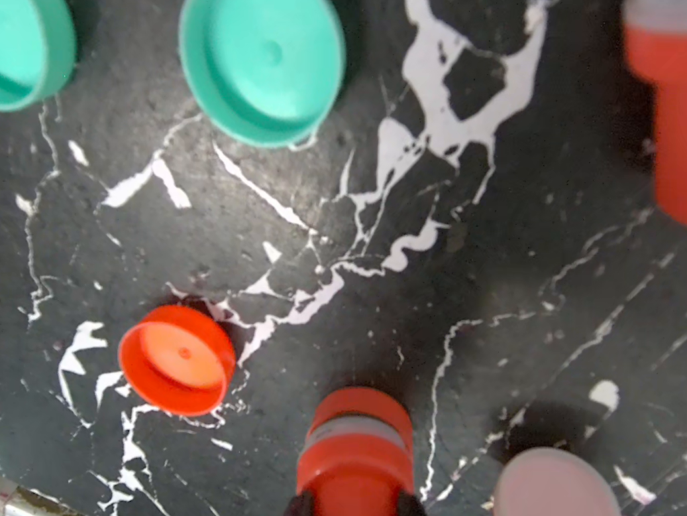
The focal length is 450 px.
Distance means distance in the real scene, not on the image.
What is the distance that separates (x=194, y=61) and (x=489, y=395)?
89mm

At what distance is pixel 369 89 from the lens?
7.8cm

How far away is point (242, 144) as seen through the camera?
87 millimetres

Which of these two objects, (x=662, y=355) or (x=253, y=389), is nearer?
(x=662, y=355)

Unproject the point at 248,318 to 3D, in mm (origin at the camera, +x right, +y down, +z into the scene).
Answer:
(-22, 13, 106)

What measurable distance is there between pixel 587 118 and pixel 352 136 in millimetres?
41

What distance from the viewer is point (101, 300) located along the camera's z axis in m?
0.111

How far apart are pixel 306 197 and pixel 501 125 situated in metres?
0.039

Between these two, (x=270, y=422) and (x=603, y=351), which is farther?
(x=270, y=422)

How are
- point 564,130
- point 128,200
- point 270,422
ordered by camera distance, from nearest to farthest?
point 564,130 < point 128,200 < point 270,422

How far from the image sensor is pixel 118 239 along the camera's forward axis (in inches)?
4.03

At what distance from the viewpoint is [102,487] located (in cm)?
14.7

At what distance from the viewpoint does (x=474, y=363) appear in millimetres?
99

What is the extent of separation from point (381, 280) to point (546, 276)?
3.3 cm

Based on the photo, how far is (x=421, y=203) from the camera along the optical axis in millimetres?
86

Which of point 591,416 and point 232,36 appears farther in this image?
point 591,416

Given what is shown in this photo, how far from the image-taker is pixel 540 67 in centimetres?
7.2

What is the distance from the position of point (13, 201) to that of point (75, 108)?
0.029 meters

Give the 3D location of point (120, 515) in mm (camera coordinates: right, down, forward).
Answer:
(-75, 81, 153)

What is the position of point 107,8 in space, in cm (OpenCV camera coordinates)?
(-4.1, -4.1, 8.1)

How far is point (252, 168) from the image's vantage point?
3.51 inches

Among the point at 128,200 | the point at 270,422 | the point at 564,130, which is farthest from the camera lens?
the point at 270,422

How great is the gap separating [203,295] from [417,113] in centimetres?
6.2
